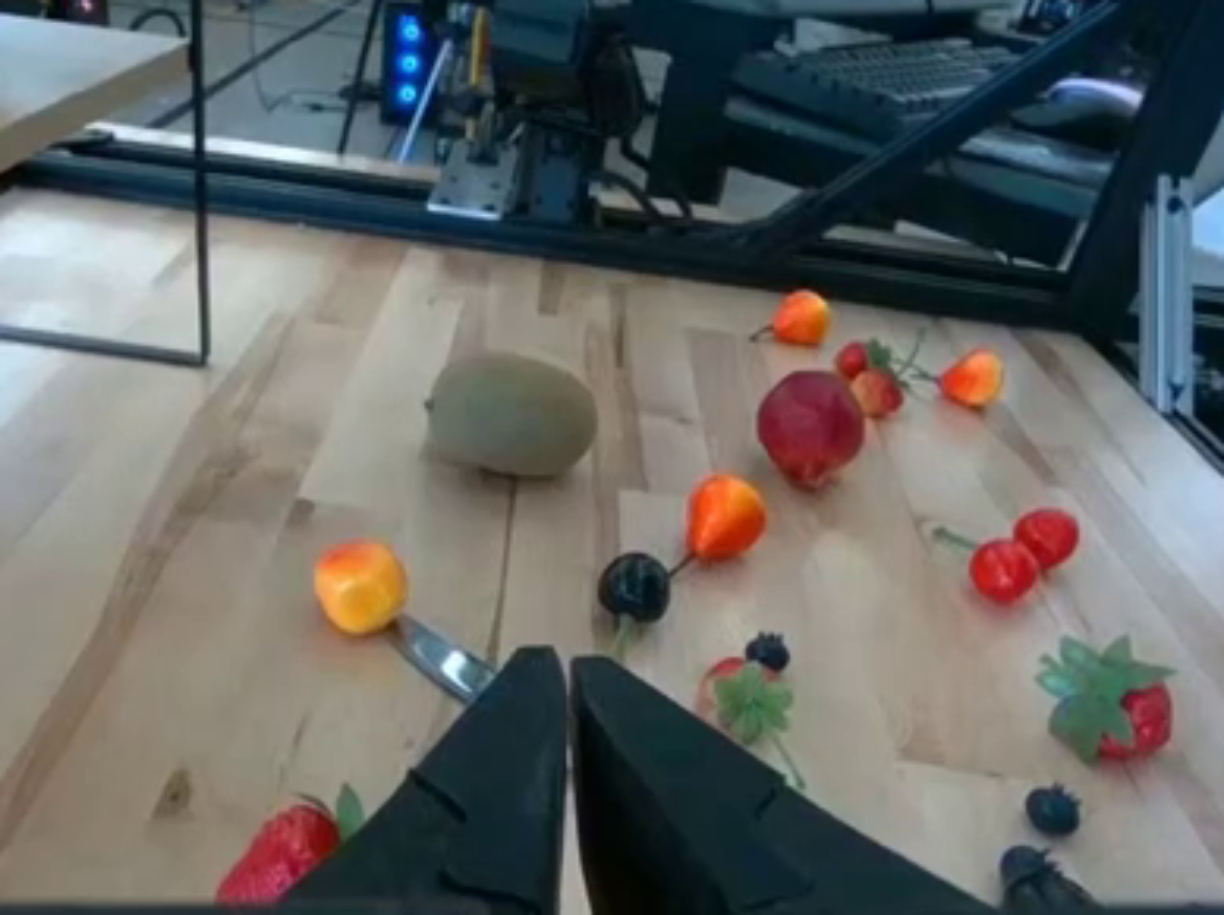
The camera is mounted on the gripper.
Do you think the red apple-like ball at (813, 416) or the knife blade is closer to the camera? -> The knife blade
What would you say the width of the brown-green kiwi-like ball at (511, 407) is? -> About 6.9 centimeters
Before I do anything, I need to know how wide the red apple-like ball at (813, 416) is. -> About 4.2 centimeters
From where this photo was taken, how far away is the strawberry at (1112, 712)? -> About 32.5 centimeters
